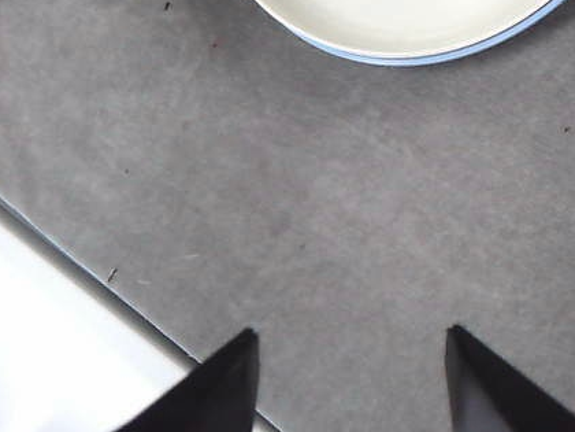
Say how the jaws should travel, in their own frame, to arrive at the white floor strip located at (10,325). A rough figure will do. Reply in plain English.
The TCP reaches the white floor strip located at (10,325) after a tool-frame translation of 20 cm left, 13 cm down and 21 cm forward.
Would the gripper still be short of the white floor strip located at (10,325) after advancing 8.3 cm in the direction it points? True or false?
True
